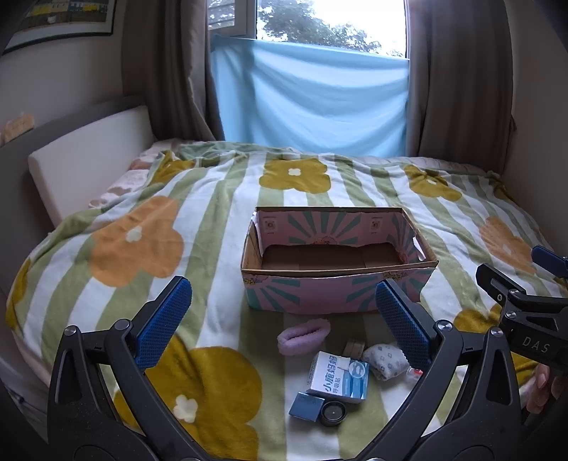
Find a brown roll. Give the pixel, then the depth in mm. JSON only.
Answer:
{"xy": [353, 348], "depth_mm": 278}

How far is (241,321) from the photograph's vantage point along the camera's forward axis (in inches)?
13.23

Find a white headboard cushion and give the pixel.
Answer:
(88, 159)

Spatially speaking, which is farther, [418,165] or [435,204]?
[418,165]

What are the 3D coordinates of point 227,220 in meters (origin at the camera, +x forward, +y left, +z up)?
(0.524, 0.139, -0.008)

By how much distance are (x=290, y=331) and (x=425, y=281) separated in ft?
0.799

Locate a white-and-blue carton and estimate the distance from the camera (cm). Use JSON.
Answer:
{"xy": [338, 377], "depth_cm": 23.4}

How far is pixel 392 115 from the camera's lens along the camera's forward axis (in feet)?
3.386

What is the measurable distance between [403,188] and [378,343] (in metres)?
0.598

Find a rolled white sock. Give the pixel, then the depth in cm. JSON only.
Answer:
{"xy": [384, 359], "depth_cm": 24.4}

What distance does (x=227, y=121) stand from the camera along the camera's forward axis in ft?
3.708

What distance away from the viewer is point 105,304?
0.960 feet

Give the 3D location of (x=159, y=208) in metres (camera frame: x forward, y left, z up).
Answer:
(0.504, 0.325, 0.022)

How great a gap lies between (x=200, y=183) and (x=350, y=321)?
53.1 cm

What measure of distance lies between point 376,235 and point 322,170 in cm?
40.3

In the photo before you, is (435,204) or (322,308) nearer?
(322,308)

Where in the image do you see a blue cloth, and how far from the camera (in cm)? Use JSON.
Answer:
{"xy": [312, 99], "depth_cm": 104.3}

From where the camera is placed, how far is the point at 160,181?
60.8cm

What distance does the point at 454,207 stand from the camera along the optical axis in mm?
586

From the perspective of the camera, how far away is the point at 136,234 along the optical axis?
1.409ft

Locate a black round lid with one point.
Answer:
(333, 413)

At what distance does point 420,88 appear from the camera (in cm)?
78.5

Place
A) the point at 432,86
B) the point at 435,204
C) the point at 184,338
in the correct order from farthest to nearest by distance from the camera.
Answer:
the point at 432,86
the point at 435,204
the point at 184,338
